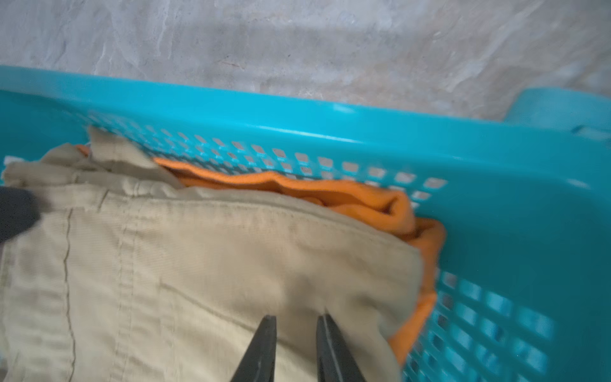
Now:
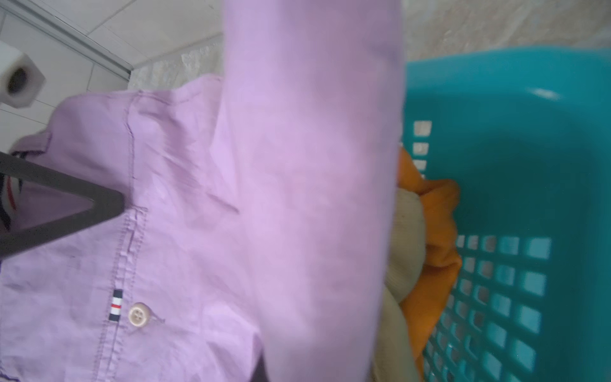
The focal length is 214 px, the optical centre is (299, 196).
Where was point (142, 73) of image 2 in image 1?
out of view
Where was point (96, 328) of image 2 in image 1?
out of view
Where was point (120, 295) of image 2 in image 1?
out of view
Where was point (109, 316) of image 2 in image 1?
out of view
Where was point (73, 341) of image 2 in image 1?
out of view
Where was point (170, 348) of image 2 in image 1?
out of view
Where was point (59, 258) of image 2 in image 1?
out of view
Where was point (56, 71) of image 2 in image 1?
out of view
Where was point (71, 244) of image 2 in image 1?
out of view
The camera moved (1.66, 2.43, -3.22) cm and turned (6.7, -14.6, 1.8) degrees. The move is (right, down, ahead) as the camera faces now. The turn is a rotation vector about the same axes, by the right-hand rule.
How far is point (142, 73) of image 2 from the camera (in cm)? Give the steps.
Same point in image 1: out of view, so can't triangulate
Depth by eye ≈ 46.8 cm
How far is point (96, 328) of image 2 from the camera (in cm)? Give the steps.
Same point in image 1: out of view, so can't triangulate
Depth by eye ≈ 14.6 cm
